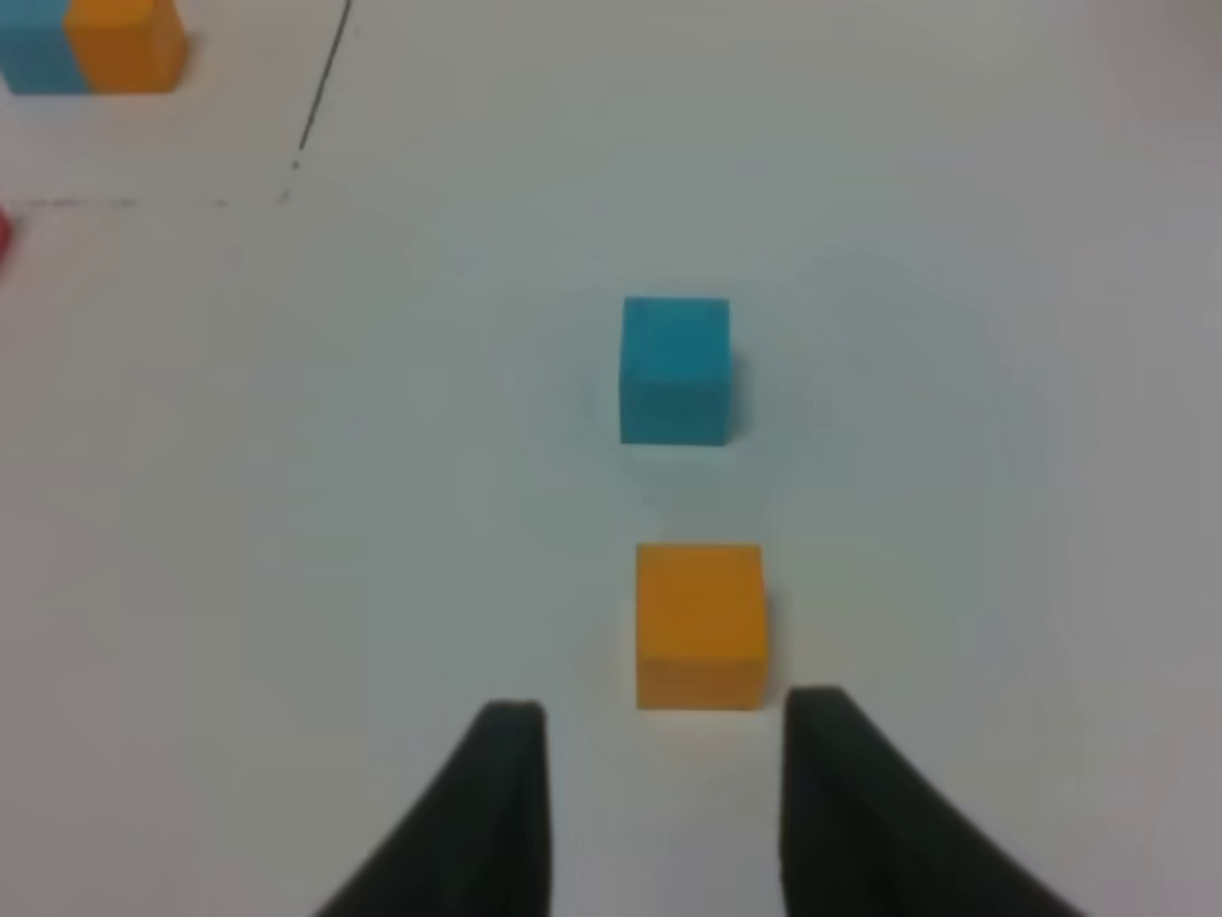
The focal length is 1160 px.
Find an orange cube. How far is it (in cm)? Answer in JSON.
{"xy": [699, 623], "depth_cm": 35.1}
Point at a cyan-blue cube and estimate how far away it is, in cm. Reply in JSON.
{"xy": [676, 371], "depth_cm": 40.8}
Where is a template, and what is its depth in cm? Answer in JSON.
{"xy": [94, 42], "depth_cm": 54.7}
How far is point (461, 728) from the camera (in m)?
0.371
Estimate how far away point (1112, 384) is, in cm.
46.5
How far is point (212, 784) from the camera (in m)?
0.357
